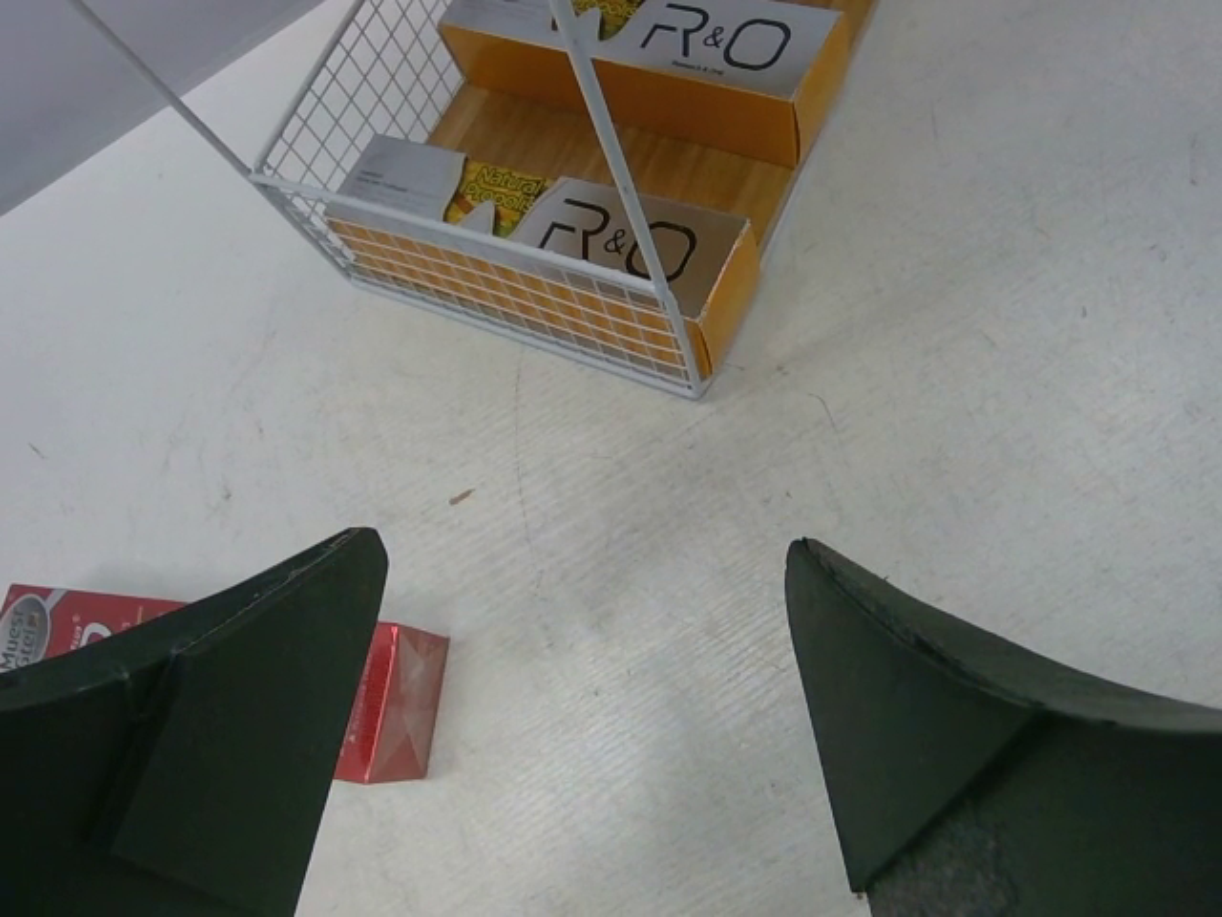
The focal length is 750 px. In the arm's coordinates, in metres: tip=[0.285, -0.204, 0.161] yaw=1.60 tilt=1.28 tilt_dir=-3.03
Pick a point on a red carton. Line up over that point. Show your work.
Red carton: pixel (44, 621)
Spot straight below the gripper: (691, 656)
Gap right in the picture ≈ -0.268 m
Gap up in the picture ≈ 0.013 m
Picture right, in the arm's axes = (cos(yaw), sin(yaw)) = (cos(1.60), sin(1.60)) = (-0.029, 1.000)
Picture up, in the arm's axes = (-sin(yaw), cos(yaw)) = (-1.000, -0.029)
Move = gap right × picture right + gap up × picture up = -0.268 × (-0.029, 1.000) + 0.013 × (-1.000, -0.029) = (-0.005, -0.268) m
New position = tip + move = (0.285, -0.204) + (-0.005, -0.268) = (0.280, -0.472) m
Length of the move = √((-0.005)² + (-0.268)²) = 0.268 m
Lined up before moving (within 0.02 m)? 0.268 ≥ 0.02, so no
